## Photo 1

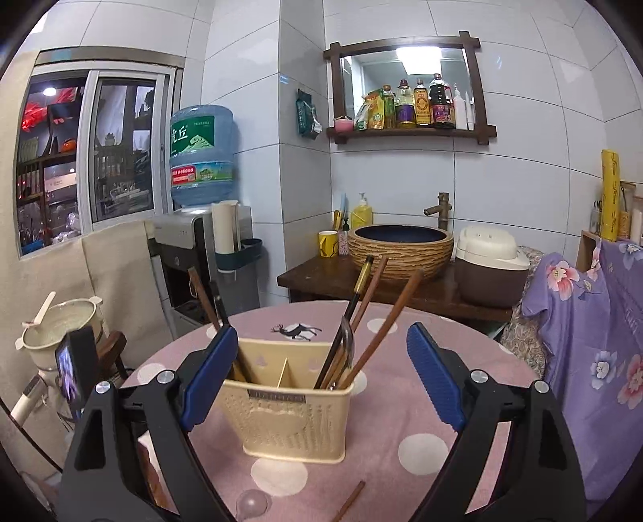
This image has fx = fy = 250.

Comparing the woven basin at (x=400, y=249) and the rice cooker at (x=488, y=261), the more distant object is the woven basin.
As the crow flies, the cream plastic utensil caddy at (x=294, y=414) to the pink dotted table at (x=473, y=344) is 0.421 m.
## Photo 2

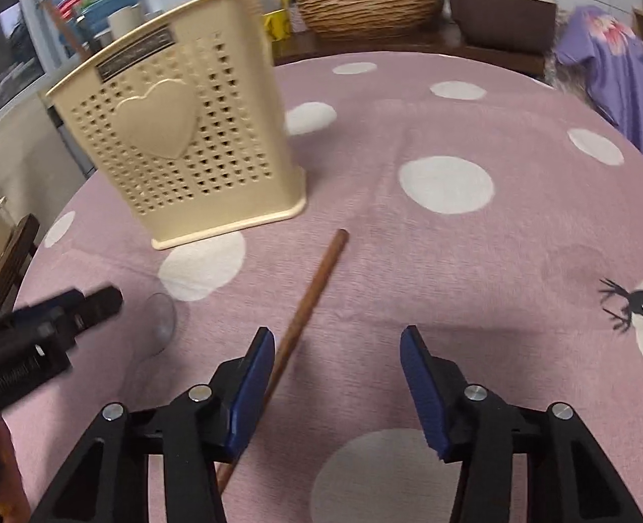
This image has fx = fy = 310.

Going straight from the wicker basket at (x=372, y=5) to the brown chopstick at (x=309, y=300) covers 0.640 m.
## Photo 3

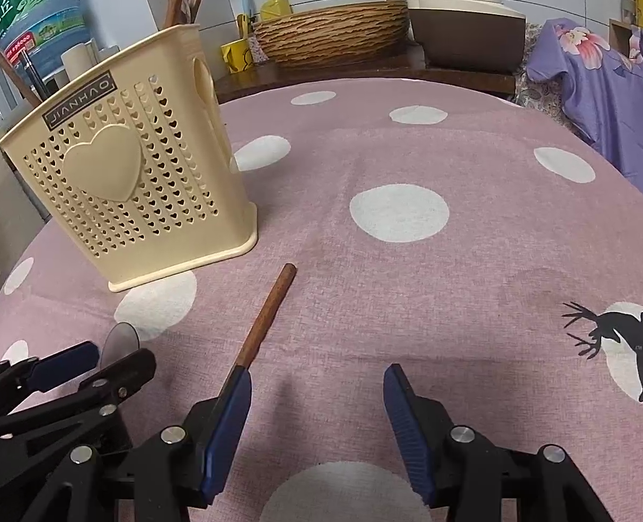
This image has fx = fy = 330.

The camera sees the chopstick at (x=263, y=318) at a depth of 0.175 m.
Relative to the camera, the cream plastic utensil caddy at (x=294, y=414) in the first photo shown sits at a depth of 0.197 m.
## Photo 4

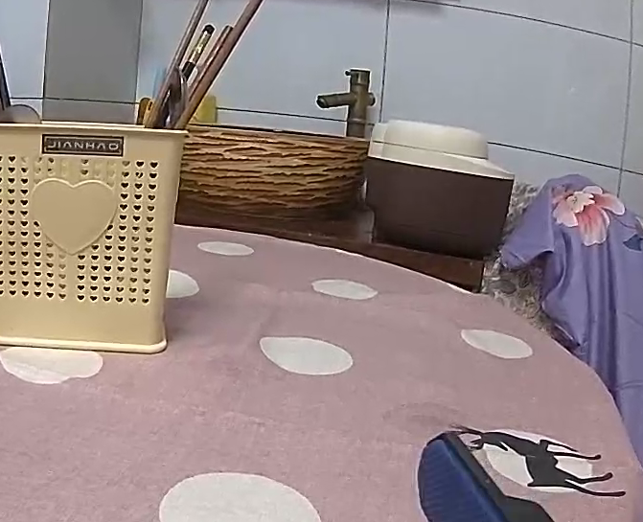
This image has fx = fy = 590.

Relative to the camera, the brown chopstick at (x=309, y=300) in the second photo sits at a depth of 0.167 m.
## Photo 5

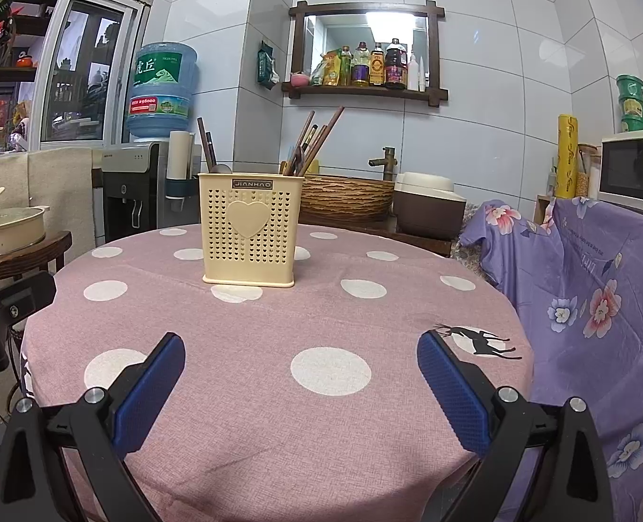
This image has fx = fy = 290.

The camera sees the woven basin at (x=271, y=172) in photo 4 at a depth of 0.935 m.
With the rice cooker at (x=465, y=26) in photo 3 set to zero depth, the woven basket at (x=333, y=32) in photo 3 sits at 0.128 m.
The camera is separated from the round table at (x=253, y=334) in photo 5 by 0.288 m.
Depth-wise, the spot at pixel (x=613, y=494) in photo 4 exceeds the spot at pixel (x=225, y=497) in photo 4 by 0.038 m.
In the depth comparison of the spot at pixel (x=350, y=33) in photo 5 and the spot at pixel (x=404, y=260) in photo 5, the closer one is the spot at pixel (x=404, y=260) in photo 5.
